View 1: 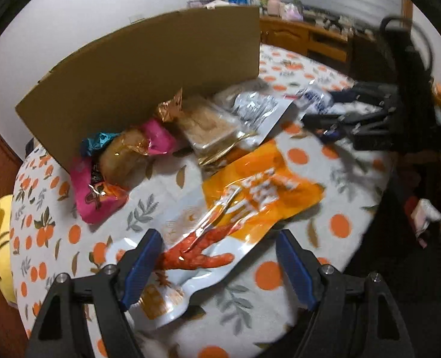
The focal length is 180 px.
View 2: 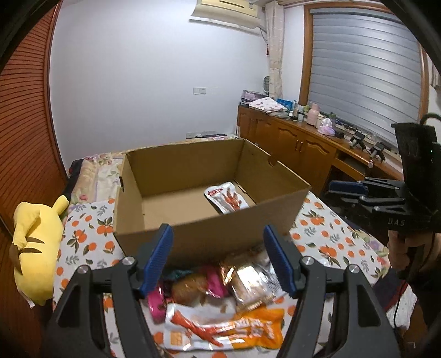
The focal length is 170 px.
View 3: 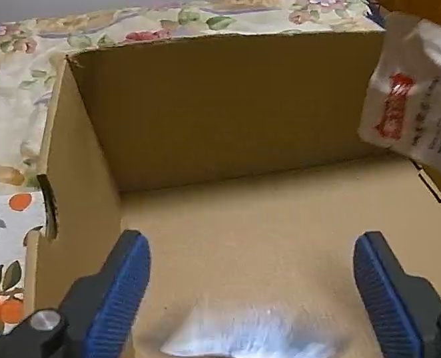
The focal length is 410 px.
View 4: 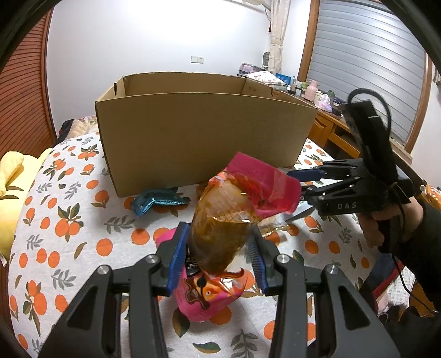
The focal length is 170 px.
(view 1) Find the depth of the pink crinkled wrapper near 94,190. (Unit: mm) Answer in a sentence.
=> That's 139 mm.
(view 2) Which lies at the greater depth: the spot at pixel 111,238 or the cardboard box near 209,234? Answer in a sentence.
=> The spot at pixel 111,238 sits farther back.
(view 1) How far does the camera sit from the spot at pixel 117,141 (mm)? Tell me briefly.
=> Estimated at 150 mm.
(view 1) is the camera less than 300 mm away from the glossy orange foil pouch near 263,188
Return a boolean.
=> True
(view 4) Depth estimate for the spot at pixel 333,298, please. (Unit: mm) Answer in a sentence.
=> The depth is 45 mm.
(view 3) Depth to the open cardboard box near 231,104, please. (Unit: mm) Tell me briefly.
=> Roughly 286 mm from the viewpoint.
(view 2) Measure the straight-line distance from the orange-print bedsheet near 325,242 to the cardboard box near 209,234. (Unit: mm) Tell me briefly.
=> Approximately 277 mm.
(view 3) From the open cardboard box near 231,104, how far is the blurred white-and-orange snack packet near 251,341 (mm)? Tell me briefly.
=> Close to 160 mm.
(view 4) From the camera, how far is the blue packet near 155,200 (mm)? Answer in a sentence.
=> Its depth is about 170 mm.
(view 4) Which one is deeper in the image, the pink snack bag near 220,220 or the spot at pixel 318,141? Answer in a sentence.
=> The spot at pixel 318,141 is further away.
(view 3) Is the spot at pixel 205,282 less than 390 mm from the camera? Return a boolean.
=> True
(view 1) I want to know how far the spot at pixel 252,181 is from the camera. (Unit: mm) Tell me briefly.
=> Roughly 140 mm.
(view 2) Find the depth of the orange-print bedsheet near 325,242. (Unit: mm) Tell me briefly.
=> 310 mm from the camera.
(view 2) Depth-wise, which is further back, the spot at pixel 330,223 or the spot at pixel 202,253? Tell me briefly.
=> Probably the spot at pixel 330,223.
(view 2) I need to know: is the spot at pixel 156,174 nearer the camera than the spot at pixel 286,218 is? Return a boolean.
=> False
